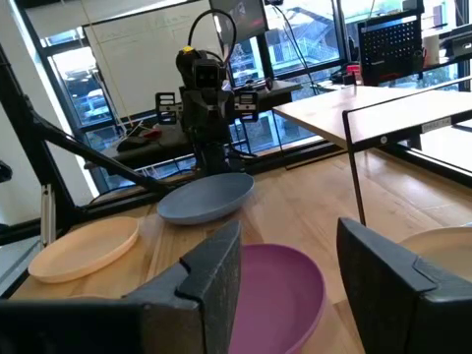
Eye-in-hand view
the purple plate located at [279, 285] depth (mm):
366
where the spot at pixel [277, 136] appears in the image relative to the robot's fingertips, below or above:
above
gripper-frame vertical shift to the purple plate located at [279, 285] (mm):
189 down
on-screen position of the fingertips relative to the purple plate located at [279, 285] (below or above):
above
